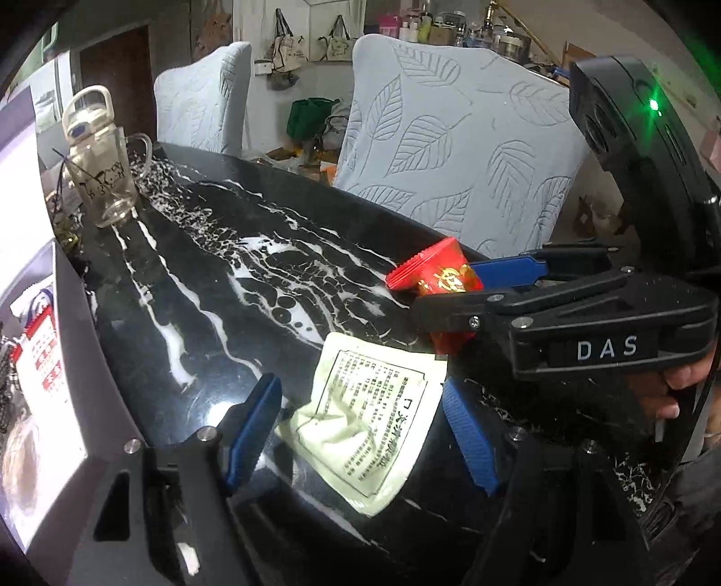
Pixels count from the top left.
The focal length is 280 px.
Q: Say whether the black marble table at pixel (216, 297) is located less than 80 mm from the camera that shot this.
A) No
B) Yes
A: A
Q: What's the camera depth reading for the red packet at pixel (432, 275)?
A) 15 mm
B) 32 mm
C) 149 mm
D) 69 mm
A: C
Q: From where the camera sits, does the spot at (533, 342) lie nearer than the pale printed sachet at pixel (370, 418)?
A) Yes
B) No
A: A
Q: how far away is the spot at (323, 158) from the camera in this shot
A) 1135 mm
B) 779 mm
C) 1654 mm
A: C
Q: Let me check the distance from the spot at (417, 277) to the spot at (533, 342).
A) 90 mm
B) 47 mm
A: A
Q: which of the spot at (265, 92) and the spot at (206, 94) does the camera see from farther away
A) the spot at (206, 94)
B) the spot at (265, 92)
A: B
